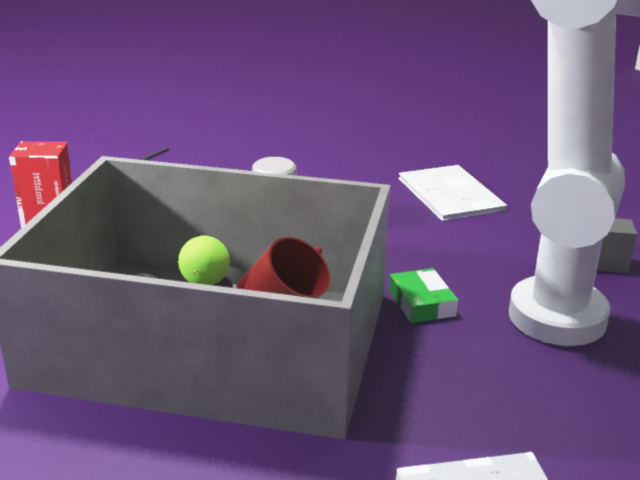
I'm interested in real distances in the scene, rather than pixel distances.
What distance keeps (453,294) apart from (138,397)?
1.433ft

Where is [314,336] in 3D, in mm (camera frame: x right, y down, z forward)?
(-6, 99, 871)

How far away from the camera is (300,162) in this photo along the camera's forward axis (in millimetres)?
1591

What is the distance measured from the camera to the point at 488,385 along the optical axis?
39.93 inches

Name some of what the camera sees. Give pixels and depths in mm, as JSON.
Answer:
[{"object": "book", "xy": [452, 192], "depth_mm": 1461}]

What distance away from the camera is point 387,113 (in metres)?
1.830

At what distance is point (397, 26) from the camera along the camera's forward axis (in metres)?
2.472

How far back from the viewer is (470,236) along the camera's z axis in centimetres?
134.4

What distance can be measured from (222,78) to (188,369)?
4.003ft

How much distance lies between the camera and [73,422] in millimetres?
945

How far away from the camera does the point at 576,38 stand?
935mm

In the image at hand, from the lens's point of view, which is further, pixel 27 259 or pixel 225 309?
pixel 27 259

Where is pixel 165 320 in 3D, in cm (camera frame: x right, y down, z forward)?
(-16.4, 8.5, 90.1)

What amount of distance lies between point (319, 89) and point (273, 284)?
105.3cm

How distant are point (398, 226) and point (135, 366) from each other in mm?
566

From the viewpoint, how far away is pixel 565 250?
3.446 ft

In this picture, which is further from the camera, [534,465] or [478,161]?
[478,161]

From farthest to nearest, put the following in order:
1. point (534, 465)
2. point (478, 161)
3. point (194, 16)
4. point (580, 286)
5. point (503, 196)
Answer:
point (194, 16) → point (478, 161) → point (503, 196) → point (580, 286) → point (534, 465)
